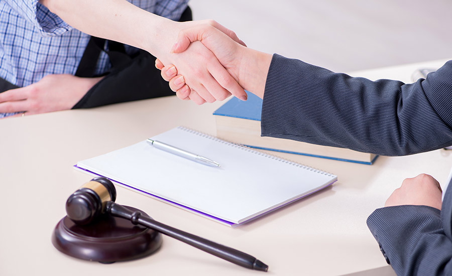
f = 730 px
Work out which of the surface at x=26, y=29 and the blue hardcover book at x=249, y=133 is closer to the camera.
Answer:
blue hardcover book at x=249, y=133
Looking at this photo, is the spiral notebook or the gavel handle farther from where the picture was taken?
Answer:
spiral notebook
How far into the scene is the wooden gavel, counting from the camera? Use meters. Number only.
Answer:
0.845
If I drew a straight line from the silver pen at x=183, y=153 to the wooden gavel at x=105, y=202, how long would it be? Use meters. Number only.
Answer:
0.226
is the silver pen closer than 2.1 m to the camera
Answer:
Yes
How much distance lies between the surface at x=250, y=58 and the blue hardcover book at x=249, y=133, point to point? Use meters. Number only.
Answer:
0.116
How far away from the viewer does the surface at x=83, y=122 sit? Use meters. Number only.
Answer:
1.226
